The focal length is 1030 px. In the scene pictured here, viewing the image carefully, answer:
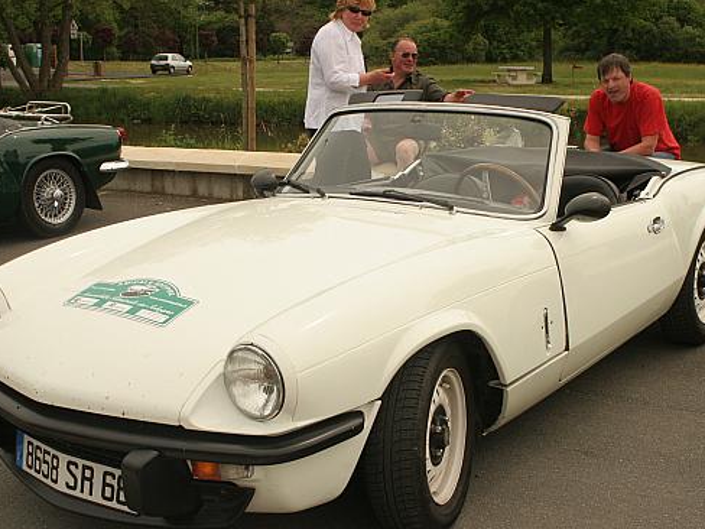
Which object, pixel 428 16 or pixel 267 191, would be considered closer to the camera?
pixel 267 191

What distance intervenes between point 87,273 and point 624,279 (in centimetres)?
224

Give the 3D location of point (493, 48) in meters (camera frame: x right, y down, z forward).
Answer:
(7.72, -11.84, 56.28)

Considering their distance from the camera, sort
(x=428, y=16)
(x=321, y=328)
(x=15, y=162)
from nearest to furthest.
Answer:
(x=321, y=328), (x=15, y=162), (x=428, y=16)

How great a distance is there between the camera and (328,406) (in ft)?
9.50

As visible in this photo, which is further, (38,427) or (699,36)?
(699,36)

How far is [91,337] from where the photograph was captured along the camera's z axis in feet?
10.3

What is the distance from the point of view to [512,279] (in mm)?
3653

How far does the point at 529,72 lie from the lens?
39836 millimetres

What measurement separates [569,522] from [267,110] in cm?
2539

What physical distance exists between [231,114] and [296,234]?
88.2 feet

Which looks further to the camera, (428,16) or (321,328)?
(428,16)

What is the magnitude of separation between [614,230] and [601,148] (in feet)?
9.04

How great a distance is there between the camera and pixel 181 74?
56.2 meters

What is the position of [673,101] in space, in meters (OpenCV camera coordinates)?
(8.10, -4.09, 25.89)

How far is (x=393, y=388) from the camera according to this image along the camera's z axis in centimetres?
314

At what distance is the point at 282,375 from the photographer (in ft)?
9.24

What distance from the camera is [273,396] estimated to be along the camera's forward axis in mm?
2850

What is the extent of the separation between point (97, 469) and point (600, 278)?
7.22 feet

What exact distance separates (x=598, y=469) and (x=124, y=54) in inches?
3018

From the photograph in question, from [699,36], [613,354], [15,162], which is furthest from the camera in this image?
[699,36]

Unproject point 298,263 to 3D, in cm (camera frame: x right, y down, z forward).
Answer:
(-18, 0, 348)

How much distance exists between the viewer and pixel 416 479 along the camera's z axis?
312cm
